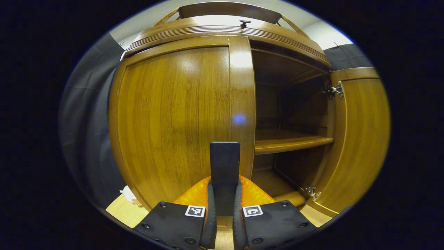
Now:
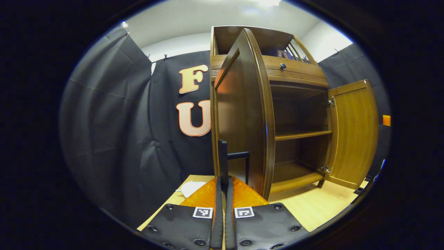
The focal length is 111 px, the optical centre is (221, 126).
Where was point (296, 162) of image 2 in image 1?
[272, 171]
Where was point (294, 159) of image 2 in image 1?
[270, 167]
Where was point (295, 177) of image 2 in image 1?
hidden
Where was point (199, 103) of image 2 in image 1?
hidden
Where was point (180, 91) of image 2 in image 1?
hidden
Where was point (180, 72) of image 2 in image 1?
hidden
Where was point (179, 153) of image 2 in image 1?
hidden
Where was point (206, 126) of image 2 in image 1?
hidden
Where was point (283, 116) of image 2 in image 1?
[258, 108]
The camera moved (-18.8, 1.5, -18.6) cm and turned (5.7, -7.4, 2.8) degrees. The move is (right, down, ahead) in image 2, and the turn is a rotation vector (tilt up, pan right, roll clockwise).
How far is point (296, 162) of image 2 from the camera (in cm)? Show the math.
In image 1: (272, 171)
Lens distortion: too large to triangulate
Depth ≈ 63.5 cm
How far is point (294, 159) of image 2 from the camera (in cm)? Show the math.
In image 1: (270, 167)
Lens distortion: too large to triangulate
Depth ≈ 66.6 cm
